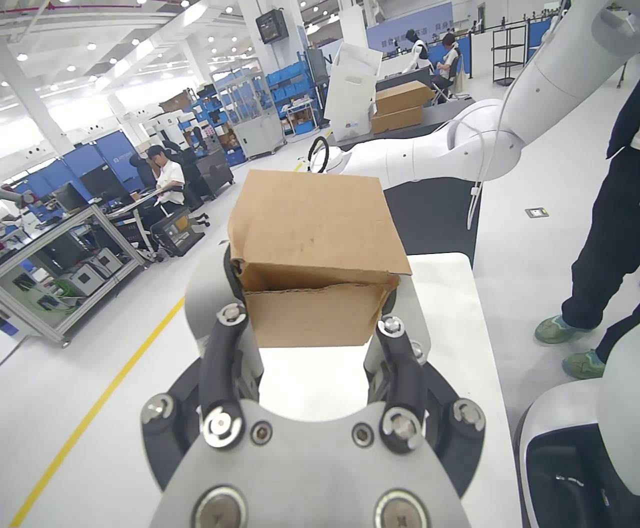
Guess how far the spot at (361, 226) is from the lens. (in meters) A rough figure will do.
The spot at (361, 226) sits 0.1 m from the camera.
the spot at (134, 186) further than 2 m from cam
Yes
What is the distance between the spot at (361, 226) and the spot at (437, 337), measured point to point, in meters? A rough figure will do.
The distance from the spot at (361, 226) to the spot at (437, 337) is 0.5 m.
How far do you reckon the spot at (142, 118) is from the spot at (469, 338), in meters? A rough figure will do.
A string stretched from the spot at (142, 118) to the spot at (469, 338) would measure 7.9 m.
How far is the spot at (113, 61) from me, looking through this camera, in meters? A rough figure will do.
The photo places the spot at (113, 61) at a depth of 5.5 m.
Estimate the distance between the camera and the spot at (469, 338). (in meters) A rough figure will do.
The camera sees the spot at (469, 338) at a depth of 0.5 m.
